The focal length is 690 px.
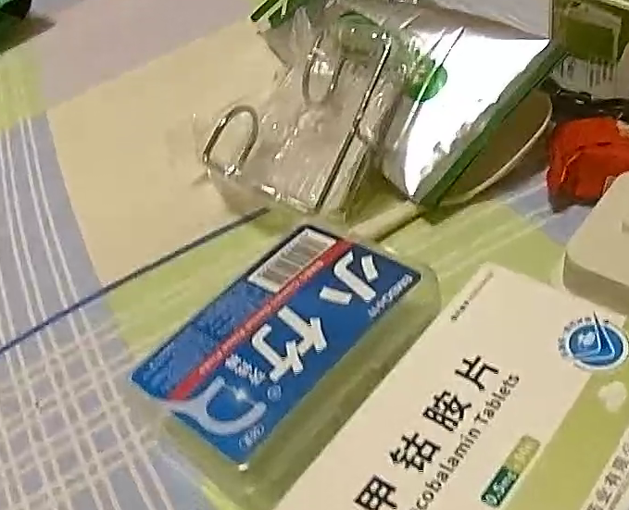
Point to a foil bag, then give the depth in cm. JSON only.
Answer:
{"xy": [443, 96], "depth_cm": 25.3}

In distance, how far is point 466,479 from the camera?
0.146m

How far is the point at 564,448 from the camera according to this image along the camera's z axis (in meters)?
0.147

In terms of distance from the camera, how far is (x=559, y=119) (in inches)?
10.68

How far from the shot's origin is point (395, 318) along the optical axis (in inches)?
7.21

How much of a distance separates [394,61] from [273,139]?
5.5 centimetres

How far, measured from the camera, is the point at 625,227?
0.189 meters

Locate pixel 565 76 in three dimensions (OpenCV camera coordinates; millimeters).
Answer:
(113, -86, 299)

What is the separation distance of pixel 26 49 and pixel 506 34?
354 mm

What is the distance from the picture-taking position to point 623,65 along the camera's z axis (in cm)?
26.9

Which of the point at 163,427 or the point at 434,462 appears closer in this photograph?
the point at 434,462

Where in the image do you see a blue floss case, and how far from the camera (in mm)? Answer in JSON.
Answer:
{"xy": [283, 346], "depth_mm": 179}

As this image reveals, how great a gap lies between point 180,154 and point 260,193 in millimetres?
75

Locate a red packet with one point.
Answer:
(610, 166)

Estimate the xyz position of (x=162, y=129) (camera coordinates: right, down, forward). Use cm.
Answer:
(-7.5, -6.2, 33.1)

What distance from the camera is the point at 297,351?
6.96 inches

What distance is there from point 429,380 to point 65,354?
138 millimetres

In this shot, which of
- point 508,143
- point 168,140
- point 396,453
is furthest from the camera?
point 168,140

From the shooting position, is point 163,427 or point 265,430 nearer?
point 265,430

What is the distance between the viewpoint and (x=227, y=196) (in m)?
0.282
